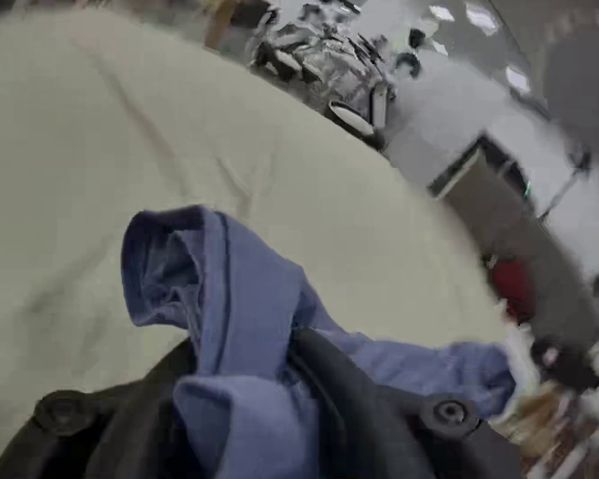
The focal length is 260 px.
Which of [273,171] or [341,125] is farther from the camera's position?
[341,125]

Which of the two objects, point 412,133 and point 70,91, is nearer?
point 70,91

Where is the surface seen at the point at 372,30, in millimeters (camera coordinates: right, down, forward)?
(1796, -4366, 4171)

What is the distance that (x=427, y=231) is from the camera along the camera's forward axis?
74.8 cm

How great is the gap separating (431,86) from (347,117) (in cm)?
159.3

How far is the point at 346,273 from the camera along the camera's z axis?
37.4 cm

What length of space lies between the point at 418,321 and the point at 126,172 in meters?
0.486

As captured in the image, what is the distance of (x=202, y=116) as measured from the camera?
1.374 ft

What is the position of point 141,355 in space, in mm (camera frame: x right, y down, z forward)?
(-114, 93, 158)

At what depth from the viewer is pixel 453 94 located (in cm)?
250.4

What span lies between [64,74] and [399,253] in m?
0.745

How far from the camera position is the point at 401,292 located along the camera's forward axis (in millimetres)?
434

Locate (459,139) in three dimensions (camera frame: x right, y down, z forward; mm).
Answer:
(1885, -1038, 2469)

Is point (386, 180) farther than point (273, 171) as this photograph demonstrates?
Yes

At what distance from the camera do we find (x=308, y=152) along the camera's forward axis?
0.603m

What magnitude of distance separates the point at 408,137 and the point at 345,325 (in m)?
3.415

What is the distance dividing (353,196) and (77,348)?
22.17 inches

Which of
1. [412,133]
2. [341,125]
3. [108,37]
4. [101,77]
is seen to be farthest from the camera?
[412,133]

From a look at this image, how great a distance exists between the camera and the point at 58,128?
0.200 metres

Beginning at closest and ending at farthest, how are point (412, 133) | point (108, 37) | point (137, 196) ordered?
point (137, 196)
point (108, 37)
point (412, 133)

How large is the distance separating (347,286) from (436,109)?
335.3 centimetres

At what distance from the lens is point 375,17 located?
3.976 m

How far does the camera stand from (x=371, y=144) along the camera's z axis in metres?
2.506
